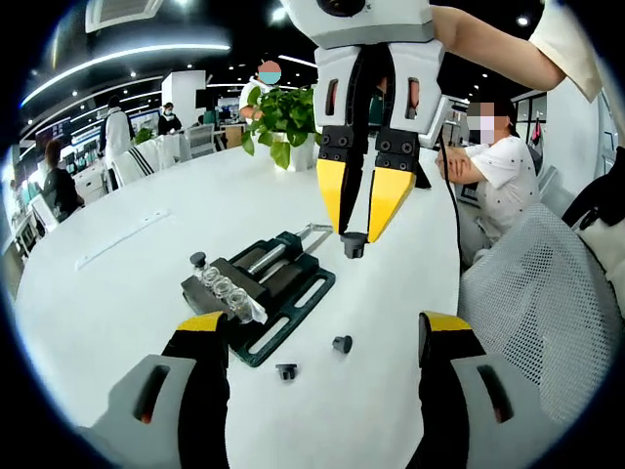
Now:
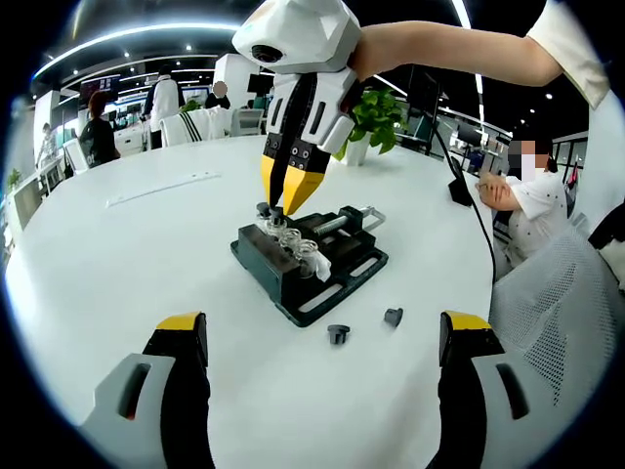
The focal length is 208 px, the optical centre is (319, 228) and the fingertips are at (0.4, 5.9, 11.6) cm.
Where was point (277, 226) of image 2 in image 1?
[209, 277]
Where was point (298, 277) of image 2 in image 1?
[239, 323]
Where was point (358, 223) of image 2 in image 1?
[298, 246]
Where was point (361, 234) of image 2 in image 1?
[303, 258]
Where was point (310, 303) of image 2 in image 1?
[258, 343]
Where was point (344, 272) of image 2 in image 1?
[288, 304]
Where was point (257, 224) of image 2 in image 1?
[196, 275]
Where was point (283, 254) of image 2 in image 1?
[220, 305]
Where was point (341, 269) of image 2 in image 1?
[284, 302]
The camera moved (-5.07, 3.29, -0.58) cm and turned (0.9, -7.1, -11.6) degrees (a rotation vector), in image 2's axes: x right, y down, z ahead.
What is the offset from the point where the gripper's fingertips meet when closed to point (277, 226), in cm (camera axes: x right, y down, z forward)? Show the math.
Match in image 1: (209, 277)
Lens distortion: too large to triangulate
Depth by eye ~ 20.0 cm
Right of the camera = (x - centre x) * depth / focal length = (277 - 319) * 20.0 / 208 = -4.0 cm
Down from the camera = (y - centre y) * depth / focal length = (226 - 228) * 20.0 / 208 = -0.2 cm
From the fingertips = (right, down, depth) - fingertips = (-4.0, -0.2, 20.0) - (0.4, 5.9, 11.6) = (-4.4, -6.1, 8.4) cm
Between the fingers? no
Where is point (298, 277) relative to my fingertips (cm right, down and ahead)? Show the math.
Match in image 1: (239, 323)
Lens distortion: too large to triangulate
Depth by eye ~ 17.4 cm
Right of the camera = (x - centre x) * depth / focal length = (298 - 319) * 17.4 / 208 = -1.8 cm
Down from the camera = (y - centre y) * depth / focal length = (277 - 228) * 17.4 / 208 = 4.1 cm
From the fingertips = (right, down, depth) - fingertips = (-1.8, 4.1, 17.4) - (0.4, 5.9, 11.6) = (-2.2, -1.8, 5.8) cm
Between the fingers? no
